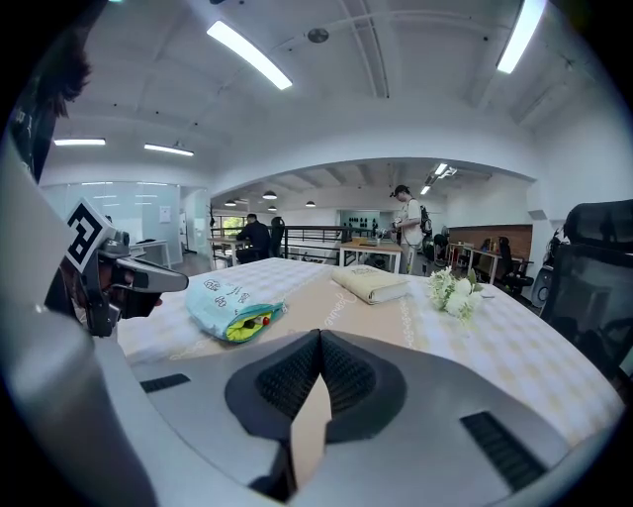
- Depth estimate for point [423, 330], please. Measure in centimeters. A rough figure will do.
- The camera is 25 centimeters from point [423, 330].
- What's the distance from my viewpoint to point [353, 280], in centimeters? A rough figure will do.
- Its depth is about 44 centimeters.
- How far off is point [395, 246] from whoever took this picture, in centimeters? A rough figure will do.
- Estimated at 205 centimeters.
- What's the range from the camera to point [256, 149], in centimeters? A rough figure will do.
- Close to 331 centimeters.
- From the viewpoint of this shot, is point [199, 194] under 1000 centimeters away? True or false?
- True.
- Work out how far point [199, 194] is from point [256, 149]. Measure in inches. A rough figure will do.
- Around 119 inches, point to point.
